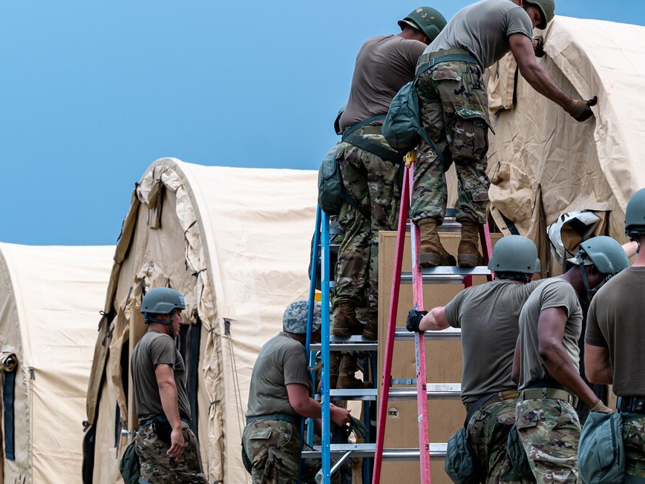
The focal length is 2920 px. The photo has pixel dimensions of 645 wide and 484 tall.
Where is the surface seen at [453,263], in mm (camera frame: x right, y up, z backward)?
(733, -123, -16370)

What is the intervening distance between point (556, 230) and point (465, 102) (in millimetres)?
1068

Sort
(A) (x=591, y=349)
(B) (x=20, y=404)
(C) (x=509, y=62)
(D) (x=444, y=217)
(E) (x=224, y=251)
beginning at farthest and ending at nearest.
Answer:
(B) (x=20, y=404) → (E) (x=224, y=251) → (C) (x=509, y=62) → (D) (x=444, y=217) → (A) (x=591, y=349)

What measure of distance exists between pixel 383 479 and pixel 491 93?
13.3 feet

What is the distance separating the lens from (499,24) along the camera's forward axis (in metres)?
15.8

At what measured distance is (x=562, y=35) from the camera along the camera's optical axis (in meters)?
18.3

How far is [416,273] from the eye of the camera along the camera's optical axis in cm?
1544

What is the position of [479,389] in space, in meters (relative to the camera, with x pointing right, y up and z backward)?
(0.80, -0.75, -14.81)

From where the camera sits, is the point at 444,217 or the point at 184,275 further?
the point at 184,275

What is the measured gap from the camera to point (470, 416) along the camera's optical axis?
14.8 metres

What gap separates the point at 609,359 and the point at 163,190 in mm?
18000

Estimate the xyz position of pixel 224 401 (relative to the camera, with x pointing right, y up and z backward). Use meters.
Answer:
(-0.85, -1.39, -25.42)

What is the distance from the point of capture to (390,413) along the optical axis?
56.4 ft

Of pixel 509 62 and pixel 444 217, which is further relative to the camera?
pixel 509 62

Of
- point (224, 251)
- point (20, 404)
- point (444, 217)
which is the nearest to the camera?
point (444, 217)

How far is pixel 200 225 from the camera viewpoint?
88.6 ft

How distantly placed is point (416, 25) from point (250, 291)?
9041mm

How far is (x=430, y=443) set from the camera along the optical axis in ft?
53.3

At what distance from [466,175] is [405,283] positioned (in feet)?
4.09

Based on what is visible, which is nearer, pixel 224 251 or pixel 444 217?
pixel 444 217

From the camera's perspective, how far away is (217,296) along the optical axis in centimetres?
2585

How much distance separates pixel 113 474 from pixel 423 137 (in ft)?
50.4

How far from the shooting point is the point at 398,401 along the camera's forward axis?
56.3ft
